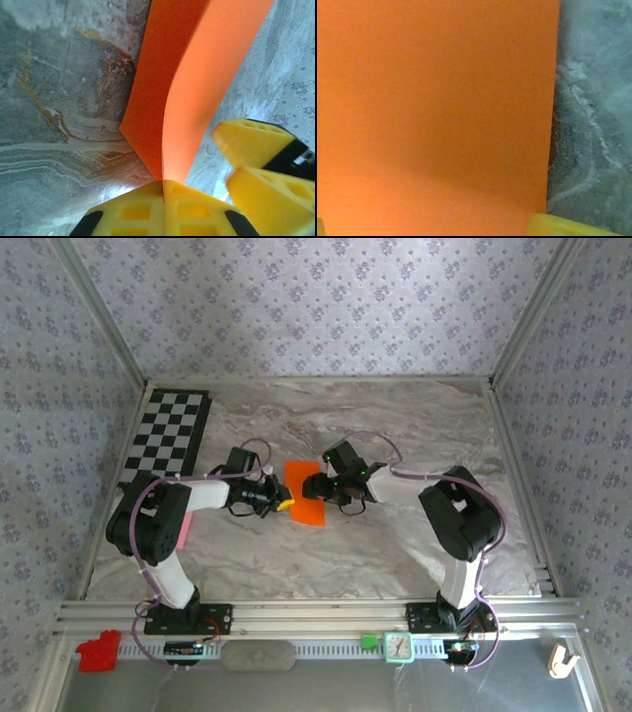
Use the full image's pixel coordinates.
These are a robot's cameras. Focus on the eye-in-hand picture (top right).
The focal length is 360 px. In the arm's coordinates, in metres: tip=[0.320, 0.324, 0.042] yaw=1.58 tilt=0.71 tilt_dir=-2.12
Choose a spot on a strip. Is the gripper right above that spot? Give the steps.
Strip: pixel (403, 61)
Spot straight below the gripper: (464, 208)
Gap right in the image ≈ -0.020 m
Gap up in the image ≈ 0.045 m
Image right, in the arm's axes = (cos(yaw), sin(yaw)) = (cos(1.58), sin(1.58)) = (-0.009, 1.000)
Image up, in the arm's axes = (-sin(yaw), cos(yaw)) = (-1.000, -0.009)
Move = gap right × image right + gap up × image up = -0.020 × (-0.009, 1.000) + 0.045 × (-1.000, -0.009) = (-0.045, -0.020) m
Goal = tip + move = (0.320, 0.324) + (-0.045, -0.020) = (0.275, 0.304) m
Distance to move = √((-0.045)² + (-0.020)²) = 0.049 m
Lined up (within 0.02 m)? 0.049 ≥ 0.02, so no
